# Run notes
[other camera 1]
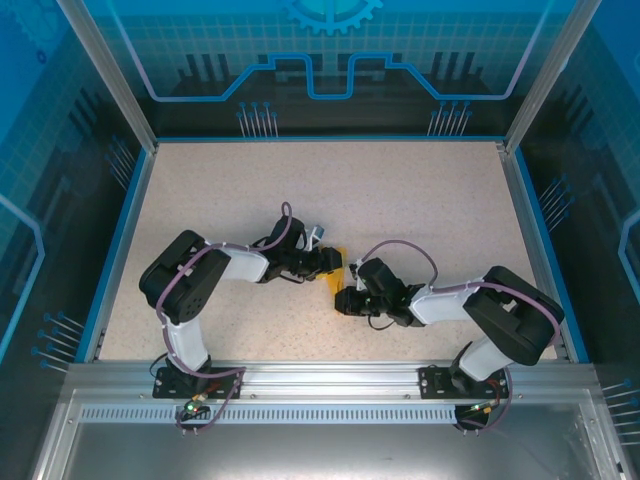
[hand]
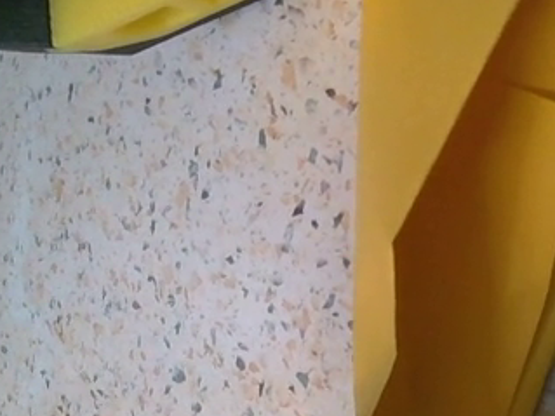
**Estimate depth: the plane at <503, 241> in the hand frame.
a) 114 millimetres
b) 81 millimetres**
b

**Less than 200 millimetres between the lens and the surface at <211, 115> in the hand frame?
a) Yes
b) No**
a

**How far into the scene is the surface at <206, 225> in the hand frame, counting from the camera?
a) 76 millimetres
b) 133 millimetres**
b

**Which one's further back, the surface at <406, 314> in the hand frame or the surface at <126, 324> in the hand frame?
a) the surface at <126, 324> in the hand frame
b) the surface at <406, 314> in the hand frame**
a

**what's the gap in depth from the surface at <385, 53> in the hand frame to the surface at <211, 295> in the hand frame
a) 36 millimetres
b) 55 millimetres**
a

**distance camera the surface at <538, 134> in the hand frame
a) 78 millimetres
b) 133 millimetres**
a

